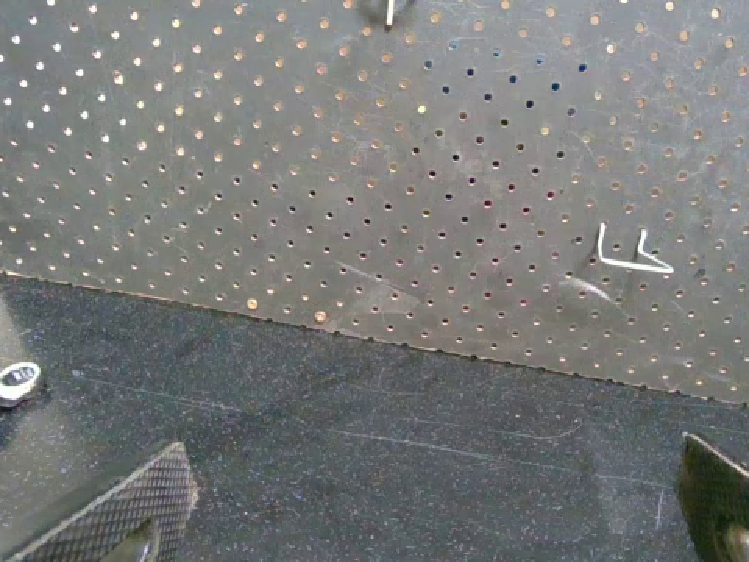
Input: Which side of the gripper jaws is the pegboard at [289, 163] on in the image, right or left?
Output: Left.
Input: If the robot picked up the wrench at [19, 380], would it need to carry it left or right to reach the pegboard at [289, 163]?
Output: Right.
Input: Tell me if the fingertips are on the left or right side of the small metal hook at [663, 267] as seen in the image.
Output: Left.
